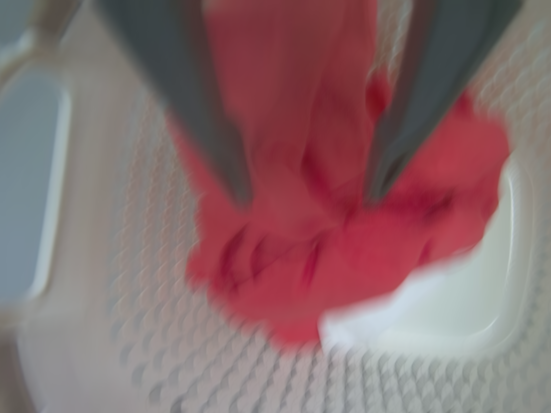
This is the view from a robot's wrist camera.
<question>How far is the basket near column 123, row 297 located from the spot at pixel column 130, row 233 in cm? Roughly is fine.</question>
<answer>Close to 4 cm.</answer>
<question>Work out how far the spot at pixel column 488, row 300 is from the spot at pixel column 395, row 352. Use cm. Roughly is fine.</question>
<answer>9 cm or so.</answer>
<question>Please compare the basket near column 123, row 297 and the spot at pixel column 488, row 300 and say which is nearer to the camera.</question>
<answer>The basket near column 123, row 297 is closer to the camera.</answer>
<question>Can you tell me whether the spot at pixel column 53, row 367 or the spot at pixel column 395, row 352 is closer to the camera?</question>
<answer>the spot at pixel column 53, row 367</answer>
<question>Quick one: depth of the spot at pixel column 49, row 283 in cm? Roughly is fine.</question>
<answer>Close to 14 cm.</answer>
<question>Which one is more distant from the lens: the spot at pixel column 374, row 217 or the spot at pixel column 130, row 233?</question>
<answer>The spot at pixel column 130, row 233 is the more distant one.</answer>
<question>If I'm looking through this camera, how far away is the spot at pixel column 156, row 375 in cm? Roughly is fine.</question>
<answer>16 cm or so.</answer>
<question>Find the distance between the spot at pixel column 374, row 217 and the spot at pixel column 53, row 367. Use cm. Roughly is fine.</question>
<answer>Somewhere around 17 cm.</answer>
